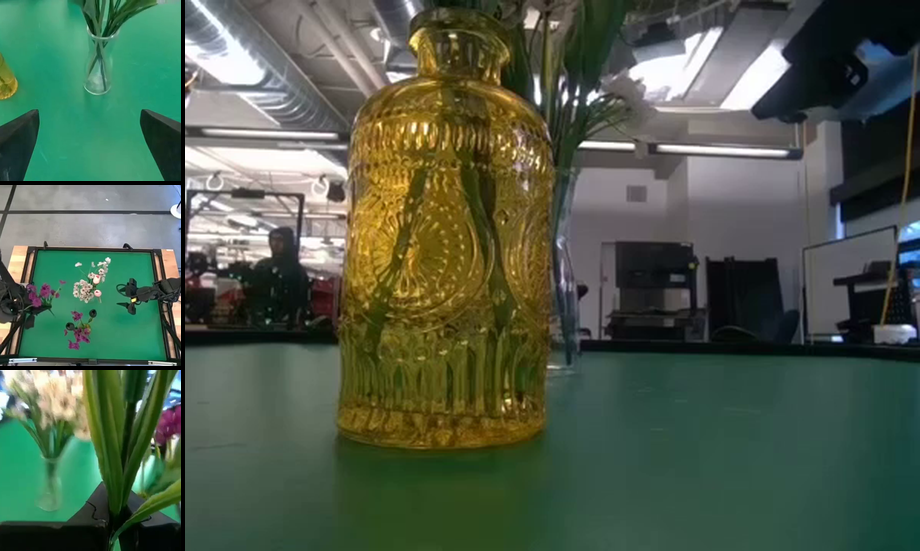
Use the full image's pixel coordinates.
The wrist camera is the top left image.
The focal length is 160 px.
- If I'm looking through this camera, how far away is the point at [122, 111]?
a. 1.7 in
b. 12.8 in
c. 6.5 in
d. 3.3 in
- b
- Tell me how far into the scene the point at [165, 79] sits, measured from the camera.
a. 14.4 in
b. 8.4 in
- a
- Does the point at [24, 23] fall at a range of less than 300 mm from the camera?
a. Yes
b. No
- b
